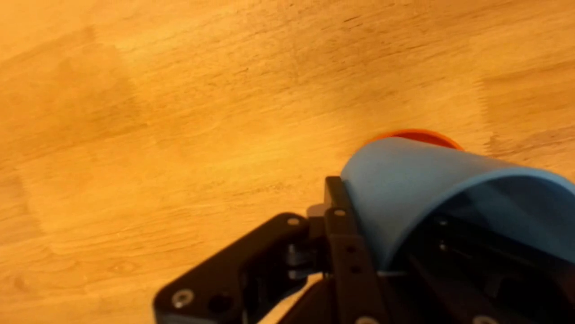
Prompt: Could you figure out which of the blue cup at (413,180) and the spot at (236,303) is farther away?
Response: In terms of distance to the camera, between the blue cup at (413,180) and the spot at (236,303) the larger belongs to the blue cup at (413,180).

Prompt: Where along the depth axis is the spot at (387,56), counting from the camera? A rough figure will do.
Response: Measured from the camera, the spot at (387,56) is 26 cm away.

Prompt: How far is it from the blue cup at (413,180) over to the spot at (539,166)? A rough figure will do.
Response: Straight-line distance, the blue cup at (413,180) to the spot at (539,166): 21 cm.

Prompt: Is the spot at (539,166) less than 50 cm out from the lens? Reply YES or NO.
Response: YES

